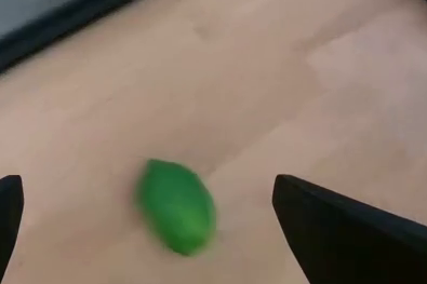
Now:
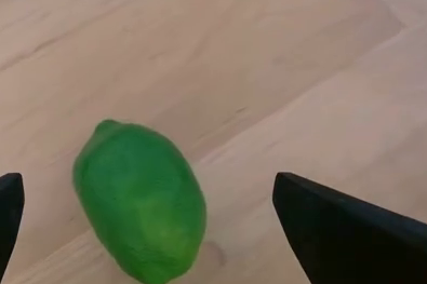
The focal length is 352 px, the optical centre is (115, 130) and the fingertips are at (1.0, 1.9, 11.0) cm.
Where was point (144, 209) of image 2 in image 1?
[182, 215]
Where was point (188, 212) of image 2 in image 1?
[205, 213]
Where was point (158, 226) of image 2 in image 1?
[191, 223]
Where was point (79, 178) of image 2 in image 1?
[142, 198]
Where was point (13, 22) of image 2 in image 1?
[75, 88]
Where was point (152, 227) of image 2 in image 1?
[188, 223]
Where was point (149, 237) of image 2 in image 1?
[187, 229]
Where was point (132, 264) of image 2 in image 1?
[177, 244]
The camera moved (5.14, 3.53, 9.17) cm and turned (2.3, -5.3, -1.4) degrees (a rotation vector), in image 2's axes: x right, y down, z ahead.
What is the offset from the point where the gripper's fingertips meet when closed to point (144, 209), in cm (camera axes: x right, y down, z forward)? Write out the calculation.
Same point in image 1: (182, 215)
Lens distortion: small
Without the rotation = (182, 215) rotated by (-2.3, 5.3, 1.4) degrees = (215, 234)
Disparity in x = 215 - 144 = 71 px
Pixels from centre = 215 - 115 = 100 px
Depth = (focal length × move right - pixels from centre × move ahead) / disparity = (352 × 5.14 - 100 × 9.17) / 71 = (1809.28 - 917) / 71 = 892.28 / 71 = 12.6 cm
Right of the camera = (x - centre x) × depth / focal length = (144 - 115) × 12.6 / 352 = 1.0 cm
Down from the camera = (y - centre y) × depth / focal length = (209 - 130) × 12.6 / 352 = 2.8 cm
From the fingertips = (right, down, depth) - fingertips = (1.0, 2.8, 12.6) - (1.0, 1.9, 11.0) = (0.0, 0.9, 1.6) cm
Between the fingers? maybe
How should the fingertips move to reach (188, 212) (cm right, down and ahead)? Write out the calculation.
Same point in image 1: (205, 213)
Lens distortion: small
Without the rotation = (205, 213) rotated by (-2.3, 5.3, 1.4) degrees = (239, 233)
Disparity in x = 239 - 188 = 51 px
Pixels from centre = 239 - 115 = 124 px
Depth = (focal length × move right - pixels from centre × move ahead) / disparity = (352 × 5.14 - 124 × 9.17) / 51 = (1809.28 - 1137.08) / 51 = 672.2 / 51 = 13.2 cm
Right of the camera = (x - centre x) × depth / focal length = (188 - 115) × 13.2 / 352 = 2.7 cm
Down from the camera = (y - centre y) × depth / focal length = (212 - 130) × 13.2 / 352 = 3.1 cm
From the fingertips = (right, down, depth) - fingertips = (2.7, 3.1, 13.2) - (1.0, 1.9, 11.0) = (1.7, 1.2, 2.2) cm
Between the fingers? no
